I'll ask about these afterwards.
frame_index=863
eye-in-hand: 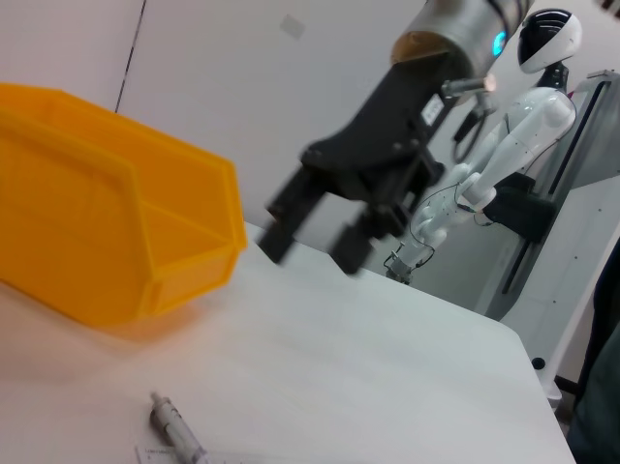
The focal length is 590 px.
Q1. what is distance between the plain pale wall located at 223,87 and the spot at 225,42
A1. 0.058m

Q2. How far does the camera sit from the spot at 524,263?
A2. 1.936m

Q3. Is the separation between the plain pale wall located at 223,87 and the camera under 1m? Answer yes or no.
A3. yes

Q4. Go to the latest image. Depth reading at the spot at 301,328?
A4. 0.514m

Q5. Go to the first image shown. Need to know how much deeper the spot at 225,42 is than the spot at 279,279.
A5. 0.162m

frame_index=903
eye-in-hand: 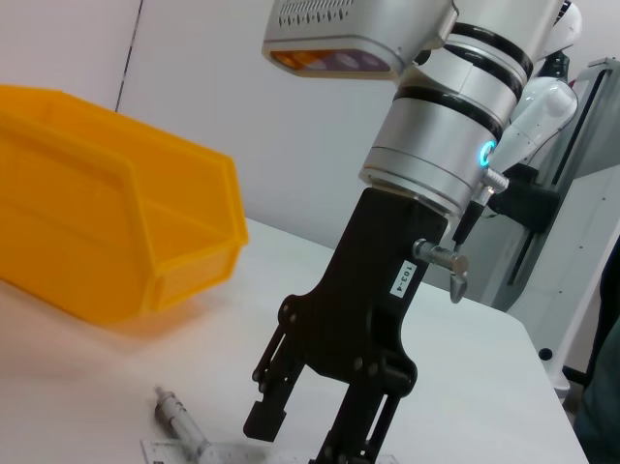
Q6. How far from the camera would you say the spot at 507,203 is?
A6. 1.894m

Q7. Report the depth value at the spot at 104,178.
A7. 0.362m

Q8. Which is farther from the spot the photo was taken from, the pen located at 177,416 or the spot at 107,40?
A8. the spot at 107,40

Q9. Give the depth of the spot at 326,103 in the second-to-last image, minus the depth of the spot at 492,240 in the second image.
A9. -1.360m

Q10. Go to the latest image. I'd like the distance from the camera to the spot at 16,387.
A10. 0.316m

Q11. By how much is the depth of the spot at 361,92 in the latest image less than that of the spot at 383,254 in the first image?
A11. 1.343m

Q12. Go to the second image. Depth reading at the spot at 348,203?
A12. 0.809m

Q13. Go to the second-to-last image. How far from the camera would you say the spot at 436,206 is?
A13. 1.913m

